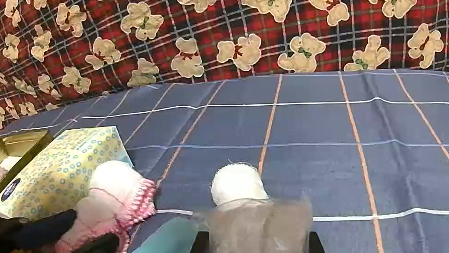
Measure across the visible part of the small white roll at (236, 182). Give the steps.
Real size ≈ 3.5 cm
Endpoints: (211, 186), (260, 180)
Apparent size = √((260 - 211)² + (186 - 180)²) = 49 px
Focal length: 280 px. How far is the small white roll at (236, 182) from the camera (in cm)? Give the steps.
Distance from the camera = focal length · real size / apparent size = 280 · 3.5 / 49 = 20.0 cm
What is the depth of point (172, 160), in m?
0.275
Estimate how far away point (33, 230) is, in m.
0.137
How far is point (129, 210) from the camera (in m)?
0.193
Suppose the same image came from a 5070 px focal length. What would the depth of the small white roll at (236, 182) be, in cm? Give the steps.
Distance from the camera = focal length · real size / apparent size = 5070 · 3.5 / 49 = 362.1 cm
